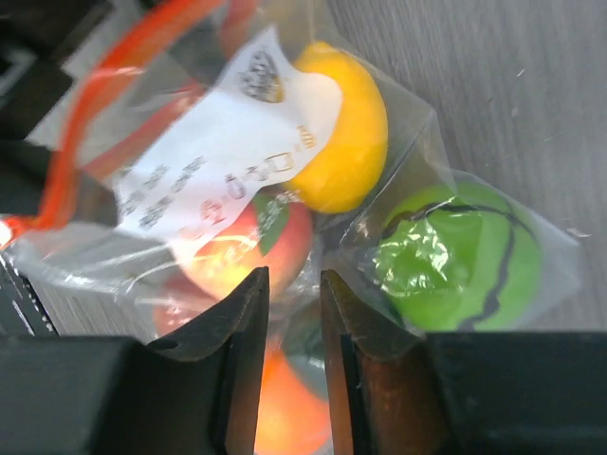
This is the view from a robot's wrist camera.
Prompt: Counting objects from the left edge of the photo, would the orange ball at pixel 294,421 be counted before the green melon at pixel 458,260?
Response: yes

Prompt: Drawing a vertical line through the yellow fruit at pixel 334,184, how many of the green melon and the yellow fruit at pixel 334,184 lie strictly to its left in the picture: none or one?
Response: none

